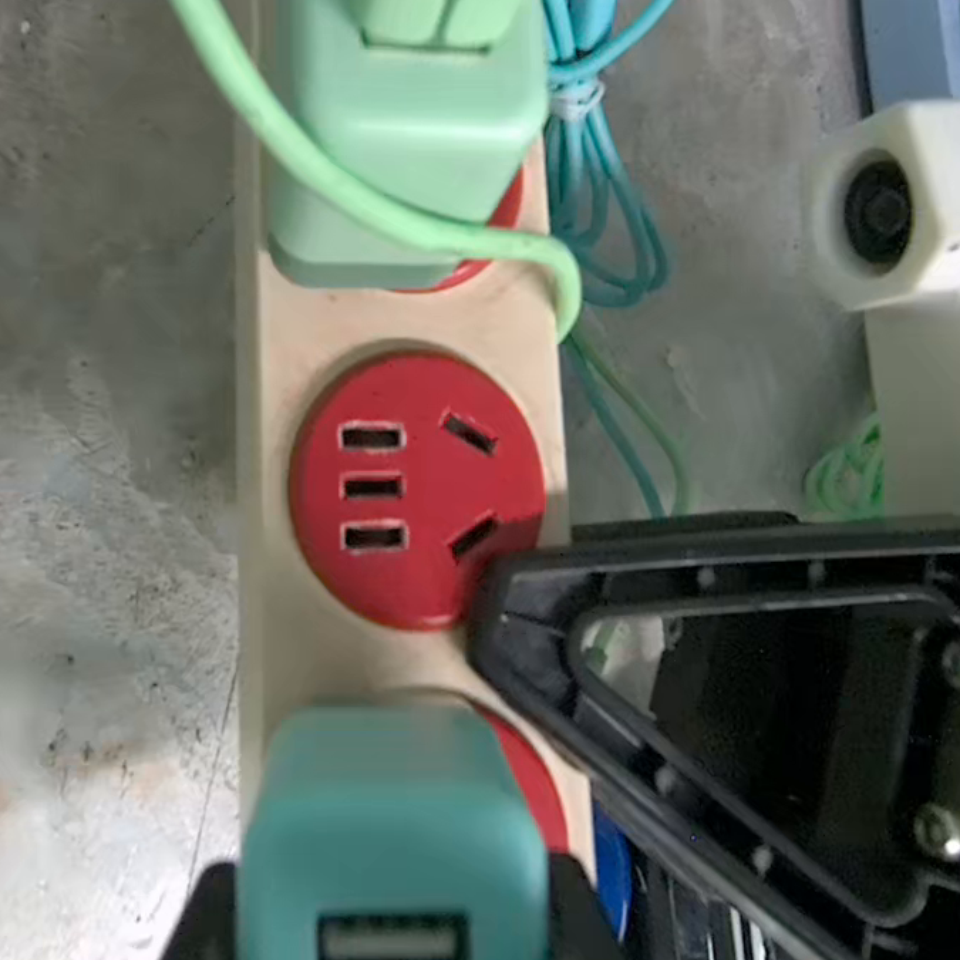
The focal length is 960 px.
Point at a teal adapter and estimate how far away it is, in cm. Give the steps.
Position in the image: (393, 881)
Edges: (236, 945), (548, 945)
Size in the image = 548 - 236 = 312 px
Actual size ≈ 2.6 cm
Distance = focal length · actual size / size in the image = 960 · 2.6 / 312 = 8.0 cm
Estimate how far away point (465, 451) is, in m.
0.136
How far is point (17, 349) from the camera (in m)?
0.188
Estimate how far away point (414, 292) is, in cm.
13.9
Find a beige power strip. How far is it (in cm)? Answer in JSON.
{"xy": [316, 656], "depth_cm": 13.2}
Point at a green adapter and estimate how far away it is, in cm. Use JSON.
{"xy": [430, 123], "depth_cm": 9.8}
